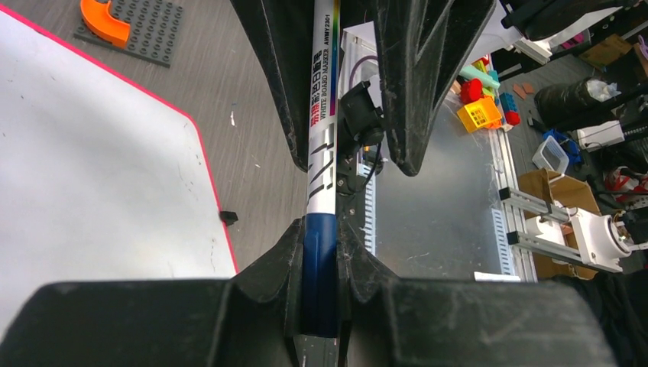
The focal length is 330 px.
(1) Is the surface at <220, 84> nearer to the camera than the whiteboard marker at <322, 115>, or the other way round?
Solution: whiteboard marker at <322, 115>
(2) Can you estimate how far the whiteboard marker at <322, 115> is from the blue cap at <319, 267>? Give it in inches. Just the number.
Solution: 2.1
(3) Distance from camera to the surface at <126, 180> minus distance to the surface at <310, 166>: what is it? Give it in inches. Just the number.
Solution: 7.2
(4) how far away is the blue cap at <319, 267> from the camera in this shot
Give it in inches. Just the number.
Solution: 4.1
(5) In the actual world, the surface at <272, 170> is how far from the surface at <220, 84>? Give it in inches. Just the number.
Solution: 6.7
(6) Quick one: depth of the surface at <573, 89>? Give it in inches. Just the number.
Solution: 112.0
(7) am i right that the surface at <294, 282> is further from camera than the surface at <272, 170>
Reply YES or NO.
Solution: NO
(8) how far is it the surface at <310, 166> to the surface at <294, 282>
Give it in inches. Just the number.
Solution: 1.8
